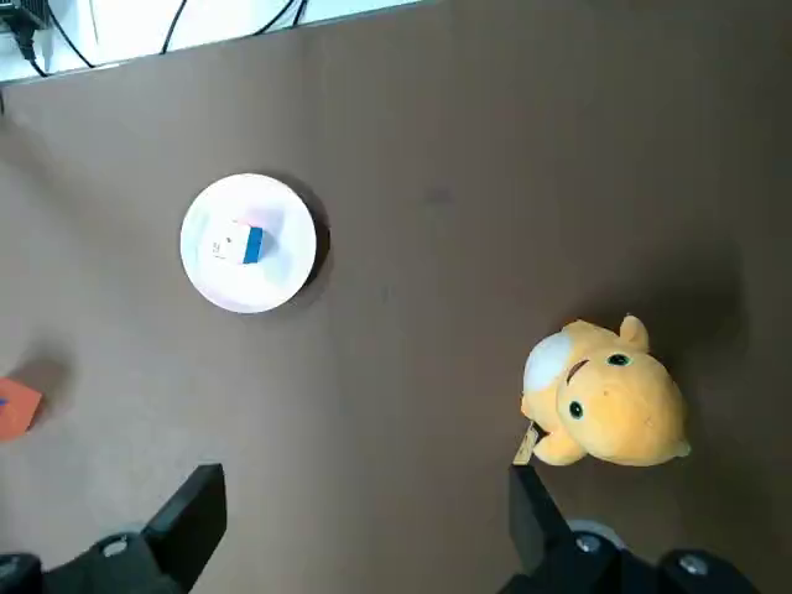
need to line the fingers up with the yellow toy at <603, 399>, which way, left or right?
I'm going with right.
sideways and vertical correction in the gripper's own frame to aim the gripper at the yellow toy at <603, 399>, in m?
Move 0.190 m right and 0.065 m down.
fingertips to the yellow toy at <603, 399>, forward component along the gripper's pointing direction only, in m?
It's 0.264 m.
